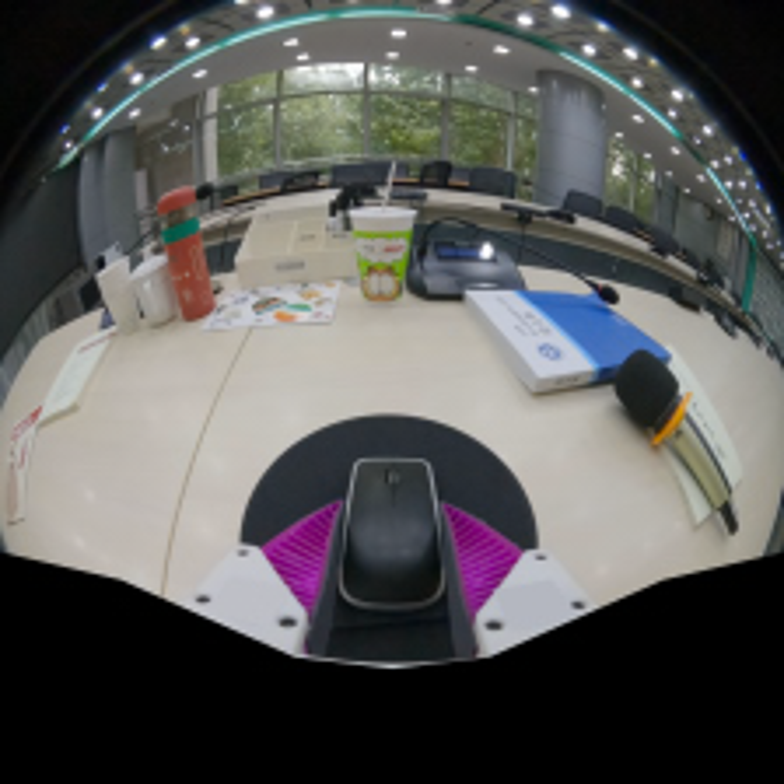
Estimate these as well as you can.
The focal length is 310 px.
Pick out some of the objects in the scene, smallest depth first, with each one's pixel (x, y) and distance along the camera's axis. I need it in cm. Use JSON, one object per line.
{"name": "round black mouse pad", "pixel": [313, 474], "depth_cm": 22.2}
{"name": "red bottle", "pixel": [176, 211], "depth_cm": 29.6}
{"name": "blue and white book", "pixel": [551, 341], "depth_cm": 32.8}
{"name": "green and white cup", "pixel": [383, 236], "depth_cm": 34.9}
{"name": "white mug", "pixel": [152, 285], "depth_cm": 35.0}
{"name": "colorful sticker sheet", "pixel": [292, 302], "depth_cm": 44.0}
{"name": "black chair", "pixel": [302, 180], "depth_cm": 212.6}
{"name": "black chair", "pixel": [435, 173], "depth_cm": 222.1}
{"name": "black chair", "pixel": [484, 180], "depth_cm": 237.2}
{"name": "black chair", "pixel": [575, 201], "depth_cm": 243.5}
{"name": "black chair", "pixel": [271, 180], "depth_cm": 313.6}

